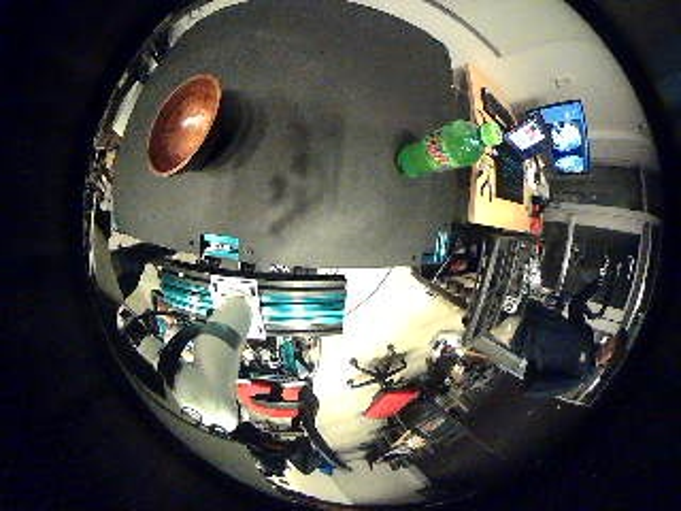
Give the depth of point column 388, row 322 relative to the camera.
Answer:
135.9 centimeters
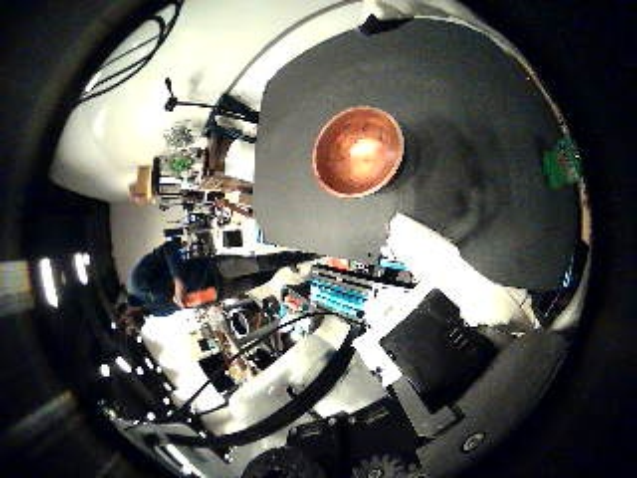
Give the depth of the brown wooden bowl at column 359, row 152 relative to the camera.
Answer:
32.4 centimeters
